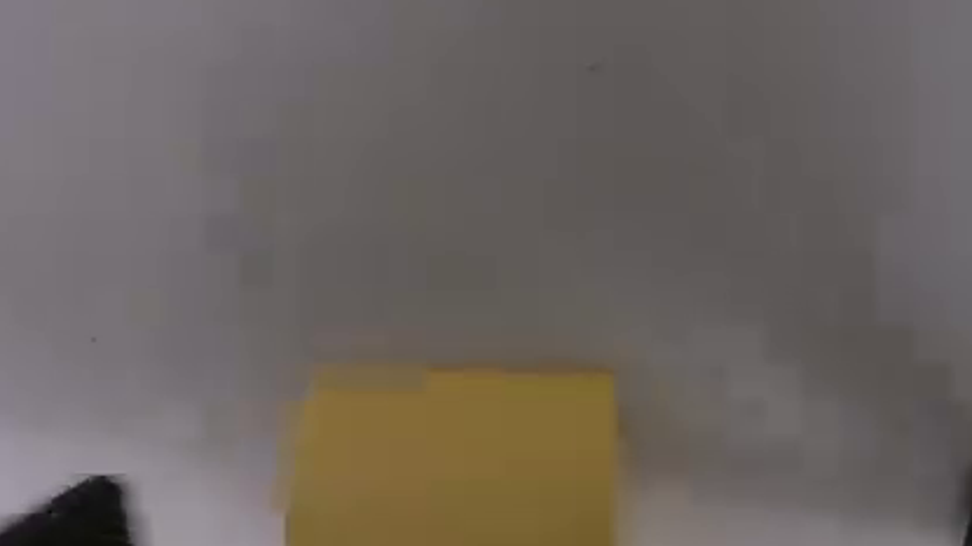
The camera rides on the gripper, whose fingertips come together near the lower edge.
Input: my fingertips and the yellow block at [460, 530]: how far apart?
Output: Estimated at 0.5 inches.
